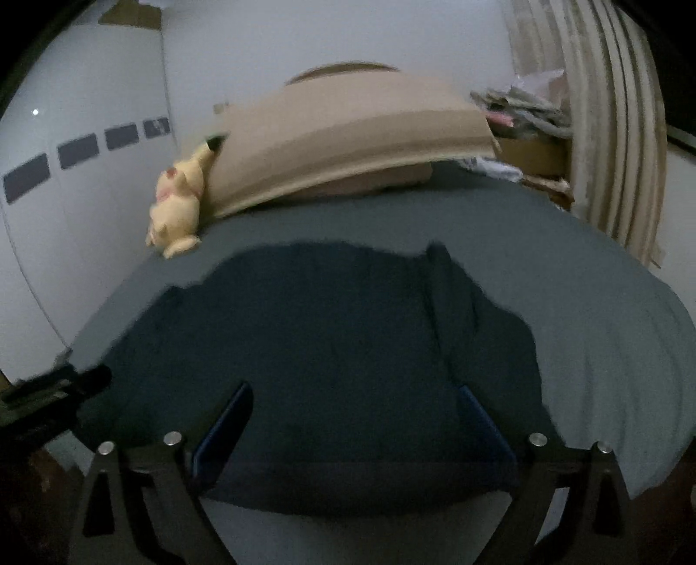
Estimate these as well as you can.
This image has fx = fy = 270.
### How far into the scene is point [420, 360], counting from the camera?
0.198 m

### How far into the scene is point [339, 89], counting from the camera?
0.705 m

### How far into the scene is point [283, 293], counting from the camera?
0.283 m

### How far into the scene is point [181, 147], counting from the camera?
1.595 m

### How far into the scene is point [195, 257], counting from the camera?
0.581 m

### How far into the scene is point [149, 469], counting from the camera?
0.050 m

